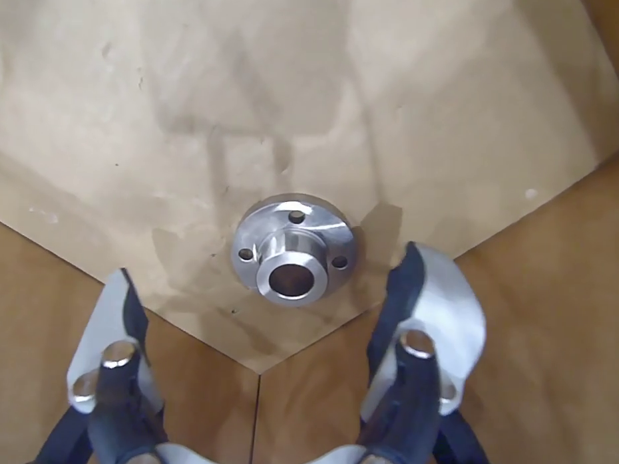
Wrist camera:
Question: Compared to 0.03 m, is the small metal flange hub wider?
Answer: yes

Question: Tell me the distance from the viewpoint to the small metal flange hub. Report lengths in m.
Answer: 0.123

